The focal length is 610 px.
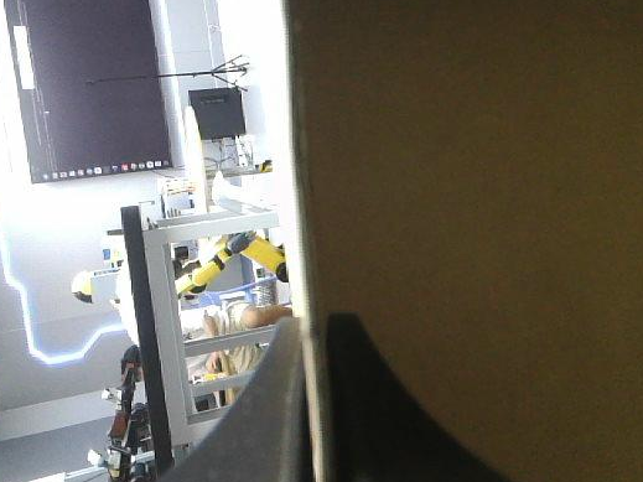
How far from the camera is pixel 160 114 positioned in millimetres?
4850

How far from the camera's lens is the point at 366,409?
0.085 m

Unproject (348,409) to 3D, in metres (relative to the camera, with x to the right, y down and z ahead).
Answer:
(0.004, 0.023, 0.086)

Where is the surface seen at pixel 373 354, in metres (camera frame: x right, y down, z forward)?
(0.008, 0.018, 0.100)

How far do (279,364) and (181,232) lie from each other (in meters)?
1.780

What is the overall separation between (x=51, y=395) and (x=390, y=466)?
215.34 inches

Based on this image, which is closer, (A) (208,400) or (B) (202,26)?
(A) (208,400)

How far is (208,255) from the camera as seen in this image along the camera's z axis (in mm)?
3190

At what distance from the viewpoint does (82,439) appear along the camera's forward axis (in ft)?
15.569

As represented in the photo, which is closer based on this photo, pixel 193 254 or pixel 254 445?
pixel 254 445

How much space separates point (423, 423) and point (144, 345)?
1843mm

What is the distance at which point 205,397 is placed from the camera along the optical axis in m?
2.670

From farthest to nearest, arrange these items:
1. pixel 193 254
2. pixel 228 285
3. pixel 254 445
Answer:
pixel 228 285 > pixel 193 254 > pixel 254 445

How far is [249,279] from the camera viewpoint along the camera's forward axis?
4623 millimetres

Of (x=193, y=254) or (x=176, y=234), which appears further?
(x=193, y=254)

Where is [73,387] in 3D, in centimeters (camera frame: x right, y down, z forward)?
(-197.4, 116.1, 498.7)

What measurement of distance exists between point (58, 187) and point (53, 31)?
1.193 metres

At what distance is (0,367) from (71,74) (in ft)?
7.658

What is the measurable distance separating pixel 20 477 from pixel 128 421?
9.542 ft

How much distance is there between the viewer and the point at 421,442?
0.251 feet

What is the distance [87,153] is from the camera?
15.631ft

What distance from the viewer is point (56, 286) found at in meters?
4.849

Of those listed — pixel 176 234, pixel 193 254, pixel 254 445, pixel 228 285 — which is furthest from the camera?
pixel 228 285
